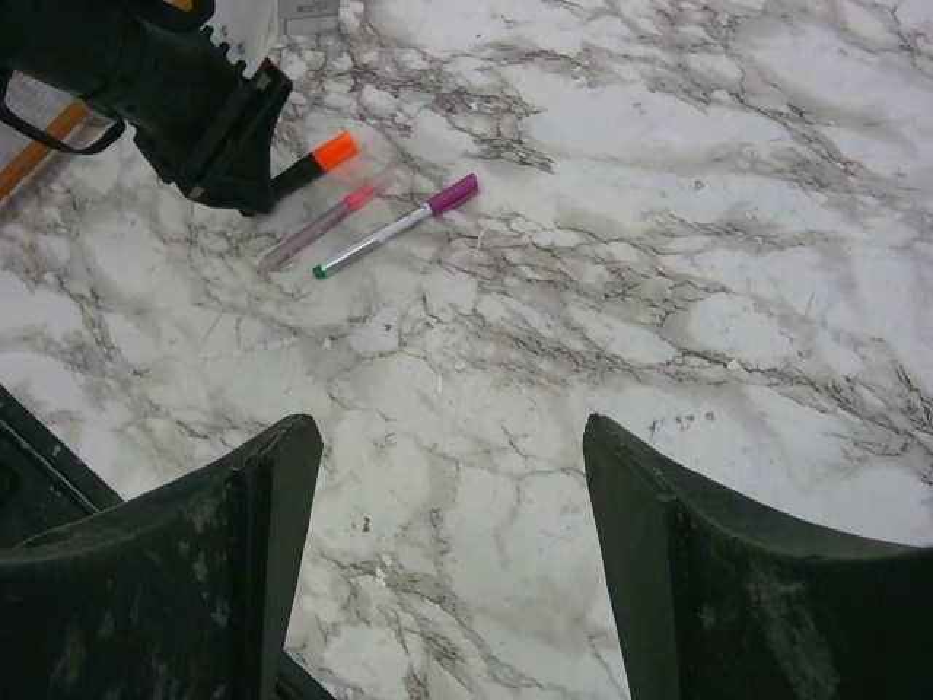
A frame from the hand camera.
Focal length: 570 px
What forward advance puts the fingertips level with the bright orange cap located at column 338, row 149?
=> 324 millimeters
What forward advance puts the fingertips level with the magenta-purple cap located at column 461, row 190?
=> 288 millimeters
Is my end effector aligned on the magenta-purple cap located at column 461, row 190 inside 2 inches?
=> no
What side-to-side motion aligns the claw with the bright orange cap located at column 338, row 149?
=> 94 millimeters left
